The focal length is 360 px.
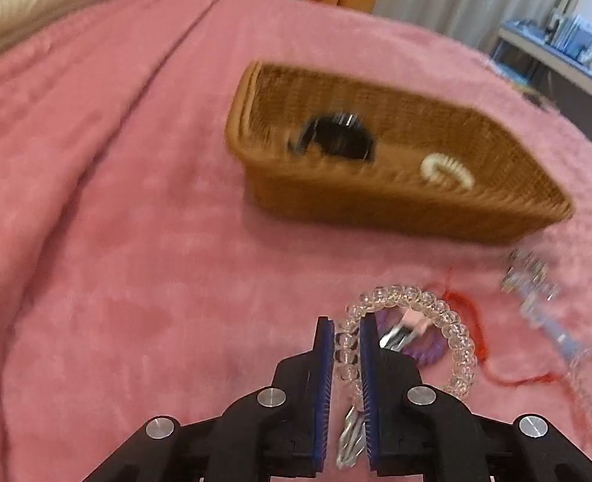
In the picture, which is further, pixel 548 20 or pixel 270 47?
pixel 548 20

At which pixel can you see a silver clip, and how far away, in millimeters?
(352, 437), 149 millimeters

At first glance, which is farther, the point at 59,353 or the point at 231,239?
the point at 231,239

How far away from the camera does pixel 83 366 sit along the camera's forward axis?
145 mm

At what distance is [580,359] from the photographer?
0.196m

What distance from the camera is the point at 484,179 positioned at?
1.135 feet

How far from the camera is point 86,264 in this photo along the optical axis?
0.186m

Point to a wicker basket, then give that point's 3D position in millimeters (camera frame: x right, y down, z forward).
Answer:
(349, 197), at (33, -27, 222)

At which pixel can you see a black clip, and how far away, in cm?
[337,135], 26.4 cm

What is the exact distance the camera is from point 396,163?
1.074ft

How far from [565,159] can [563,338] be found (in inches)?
18.65

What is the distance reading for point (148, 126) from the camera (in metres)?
0.301

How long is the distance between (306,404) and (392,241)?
7.65 inches

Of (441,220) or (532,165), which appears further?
(532,165)

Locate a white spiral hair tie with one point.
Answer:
(446, 170)

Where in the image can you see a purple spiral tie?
(431, 352)

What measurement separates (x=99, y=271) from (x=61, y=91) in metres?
0.255

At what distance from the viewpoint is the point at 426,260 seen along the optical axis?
24.6 centimetres

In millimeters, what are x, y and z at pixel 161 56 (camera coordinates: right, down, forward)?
(-185, -238, 407)

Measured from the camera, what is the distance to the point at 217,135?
0.310m

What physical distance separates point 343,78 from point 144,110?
0.660 feet

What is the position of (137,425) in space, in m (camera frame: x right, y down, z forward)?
(-0.073, 0.080, 0.133)

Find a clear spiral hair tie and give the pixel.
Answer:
(437, 314)
